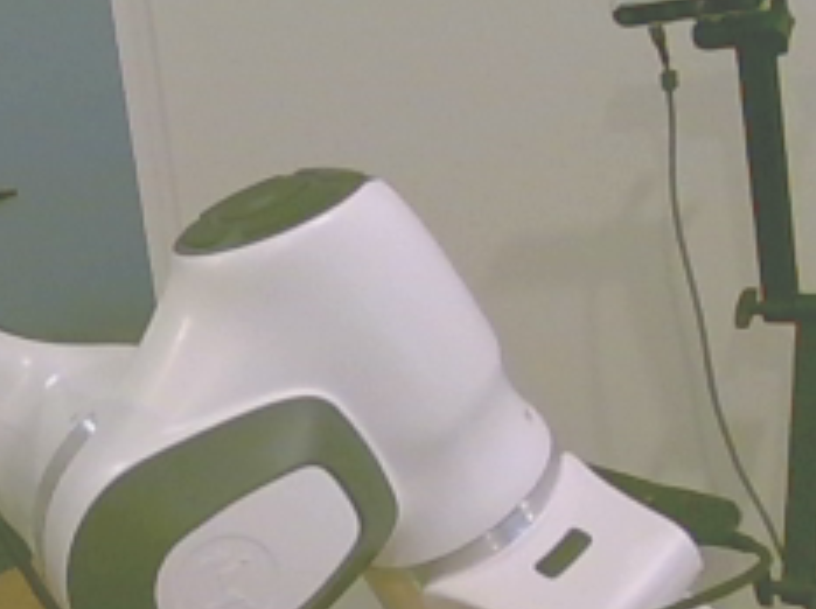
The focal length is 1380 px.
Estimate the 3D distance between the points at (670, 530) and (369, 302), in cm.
12.9
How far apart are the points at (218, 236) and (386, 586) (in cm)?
14.4
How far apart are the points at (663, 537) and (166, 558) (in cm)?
16.7
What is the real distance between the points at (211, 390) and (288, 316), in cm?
3.4
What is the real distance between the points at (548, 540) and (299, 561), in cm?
9.5
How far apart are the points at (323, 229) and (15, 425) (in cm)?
15.7
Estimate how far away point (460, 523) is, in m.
0.470
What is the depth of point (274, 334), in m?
0.436
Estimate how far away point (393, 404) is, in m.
0.448
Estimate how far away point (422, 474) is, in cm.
46.2
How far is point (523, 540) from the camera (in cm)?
47.6
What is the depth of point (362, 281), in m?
0.437
